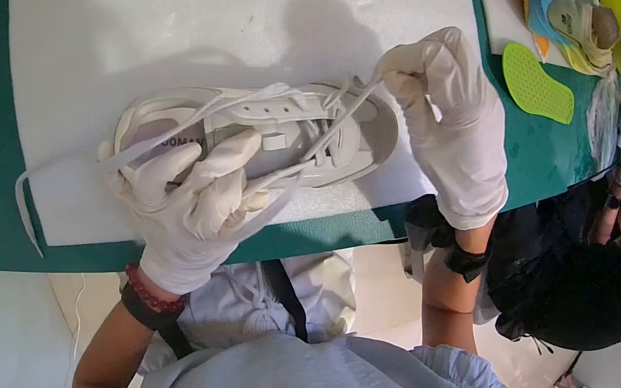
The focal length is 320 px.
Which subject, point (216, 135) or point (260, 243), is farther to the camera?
point (260, 243)

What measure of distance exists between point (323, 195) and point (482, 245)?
15.8 centimetres

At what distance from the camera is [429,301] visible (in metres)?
0.349

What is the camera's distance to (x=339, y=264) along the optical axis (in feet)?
1.636

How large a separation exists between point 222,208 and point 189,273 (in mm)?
88

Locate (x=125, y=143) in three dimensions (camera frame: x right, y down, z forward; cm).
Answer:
(-11.4, -3.1, 17.0)

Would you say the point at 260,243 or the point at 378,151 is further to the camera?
the point at 260,243

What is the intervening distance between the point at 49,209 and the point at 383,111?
328 millimetres

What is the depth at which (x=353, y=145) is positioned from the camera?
250 millimetres

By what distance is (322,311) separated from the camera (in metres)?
0.445

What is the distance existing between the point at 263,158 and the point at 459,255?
188 mm

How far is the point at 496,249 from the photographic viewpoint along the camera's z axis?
0.739 metres

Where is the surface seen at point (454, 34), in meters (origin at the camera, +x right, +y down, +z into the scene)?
(0.101, -0.099, 0.173)

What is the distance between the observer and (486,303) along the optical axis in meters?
0.832

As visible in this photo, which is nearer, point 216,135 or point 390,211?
point 216,135

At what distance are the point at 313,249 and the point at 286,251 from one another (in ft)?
0.099

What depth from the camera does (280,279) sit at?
441 mm

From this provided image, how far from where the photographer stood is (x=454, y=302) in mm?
318

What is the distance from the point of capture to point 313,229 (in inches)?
12.89

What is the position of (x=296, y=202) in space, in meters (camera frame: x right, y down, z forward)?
(-0.013, 0.008, 0.301)

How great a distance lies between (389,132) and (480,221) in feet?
0.355
